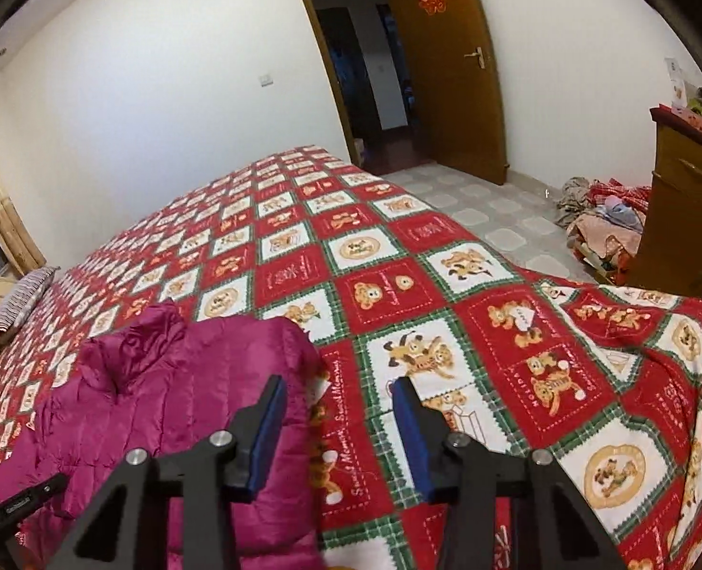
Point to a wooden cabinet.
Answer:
(678, 199)

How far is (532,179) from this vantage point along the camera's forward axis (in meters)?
1.595

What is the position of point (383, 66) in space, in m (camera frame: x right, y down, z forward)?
(0.466, -2.912, 3.058)

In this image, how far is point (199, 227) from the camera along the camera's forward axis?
63.7 cm

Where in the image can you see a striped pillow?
(19,304)

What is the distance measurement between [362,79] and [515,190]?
251.3 centimetres

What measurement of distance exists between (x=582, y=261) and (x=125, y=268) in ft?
5.735

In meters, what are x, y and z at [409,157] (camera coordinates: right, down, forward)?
(0.607, -1.307, 2.762)

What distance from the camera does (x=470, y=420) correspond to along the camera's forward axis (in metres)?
0.171

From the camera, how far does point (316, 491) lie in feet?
0.511

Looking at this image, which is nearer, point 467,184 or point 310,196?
point 310,196

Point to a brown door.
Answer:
[444, 75]

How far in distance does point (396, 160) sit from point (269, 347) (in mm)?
2898

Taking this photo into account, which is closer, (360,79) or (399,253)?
(399,253)

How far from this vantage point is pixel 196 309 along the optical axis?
0.357 meters

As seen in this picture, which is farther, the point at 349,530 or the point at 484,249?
the point at 484,249

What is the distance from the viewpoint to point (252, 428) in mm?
76

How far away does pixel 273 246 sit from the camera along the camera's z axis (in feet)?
1.432

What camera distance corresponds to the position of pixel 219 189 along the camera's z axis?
92.1 centimetres

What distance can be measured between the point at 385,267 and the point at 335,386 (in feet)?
0.512

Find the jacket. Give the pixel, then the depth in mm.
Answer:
[177,404], 216 mm
